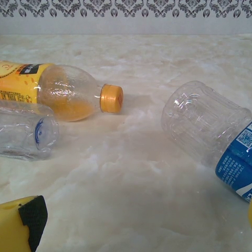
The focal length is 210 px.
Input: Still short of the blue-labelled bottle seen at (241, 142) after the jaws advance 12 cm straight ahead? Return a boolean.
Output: False
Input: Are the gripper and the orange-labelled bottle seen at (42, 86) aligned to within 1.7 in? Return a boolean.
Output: False
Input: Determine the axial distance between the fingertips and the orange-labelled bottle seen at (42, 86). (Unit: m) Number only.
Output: 0.141
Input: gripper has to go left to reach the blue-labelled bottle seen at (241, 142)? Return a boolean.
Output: False
